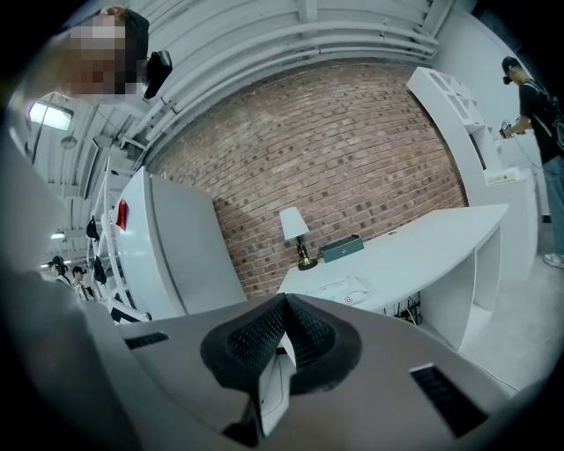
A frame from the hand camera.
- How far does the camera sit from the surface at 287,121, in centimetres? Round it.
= 95
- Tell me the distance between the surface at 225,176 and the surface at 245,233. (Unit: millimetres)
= 538
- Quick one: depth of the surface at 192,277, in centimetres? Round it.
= 60
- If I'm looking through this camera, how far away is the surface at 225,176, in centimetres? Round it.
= 107
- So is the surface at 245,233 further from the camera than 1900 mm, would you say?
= no
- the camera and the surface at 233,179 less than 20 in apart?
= no
